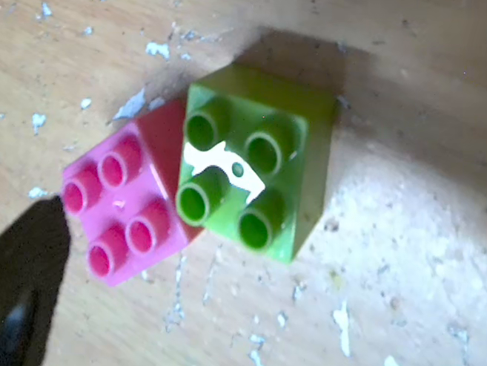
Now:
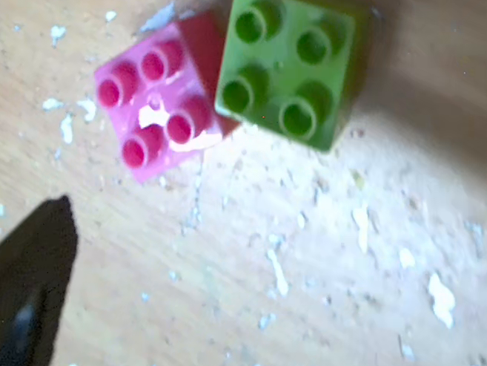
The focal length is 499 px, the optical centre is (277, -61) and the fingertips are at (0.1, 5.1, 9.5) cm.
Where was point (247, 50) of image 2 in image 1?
[200, 156]
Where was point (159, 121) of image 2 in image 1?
[122, 227]
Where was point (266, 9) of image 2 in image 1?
[216, 112]
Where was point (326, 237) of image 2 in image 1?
[308, 338]
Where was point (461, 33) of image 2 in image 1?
[430, 121]
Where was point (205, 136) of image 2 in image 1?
[168, 243]
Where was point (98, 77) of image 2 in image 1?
[64, 179]
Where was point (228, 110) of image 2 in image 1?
[187, 219]
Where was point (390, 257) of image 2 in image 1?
[374, 362]
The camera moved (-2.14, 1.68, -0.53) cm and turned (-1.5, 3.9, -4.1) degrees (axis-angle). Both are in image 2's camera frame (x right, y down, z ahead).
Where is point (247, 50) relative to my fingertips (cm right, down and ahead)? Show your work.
Match in image 1: (200, 156)
Lens distortion: small
With the camera's turn undone = (200, 156) rotated by (1.5, -3.9, 4.1) degrees = (151, 136)
Shift in x = 151 - 247 = -96 px
Pixels from centre = 151 - 277 = -126 px
Depth = (focal length * move right - pixels from centre * move ahead) / shift = (499 * (-2.14) - (-126) * (-0.53)) / (-96) = (-1067.86 - 66.78) / (-96) = -1134.64 / (-96) = 11.8 cm
Right of the camera = (x - centre x) * depth / focal length = (247 - 277) * 11.8 / 499 = -0.7 cm
Down from the camera = (y - centre y) * depth / focal length = (50 - (-61)) * 11.8 / 499 = 2.6 cm
Offset = (right, down, depth) - fingertips = (-0.7, 2.6, 11.8) - (0.1, 5.1, 9.5) = (-0.8, -2.5, 2.3) cm
Between the fingers? no
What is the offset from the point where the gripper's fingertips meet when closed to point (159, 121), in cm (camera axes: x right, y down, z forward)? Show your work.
Match in image 1: (122, 227)
Lens distortion: small
With the camera's turn undone = (122, 227) rotated by (1.5, -3.9, 4.1) degrees = (66, 204)
Shift in x = 66 - 159 = -93 px
Pixels from centre = 66 - 277 = -211 px
Depth = (focal length * move right - pixels from centre * move ahead) / shift = (499 * (-2.14) - (-211) * (-0.53)) / (-93) = (-1067.86 - 111.83) / (-93) = -1179.69 / (-93) = 12.7 cm
Right of the camera: about -3.0 cm
Down from the camera: about 4.3 cm
Offset = (right, down, depth) - fingertips = (-3.0, 4.3, 12.7) - (0.1, 5.1, 9.5) = (-3.1, -0.8, 3.2) cm
Between the fingers? no
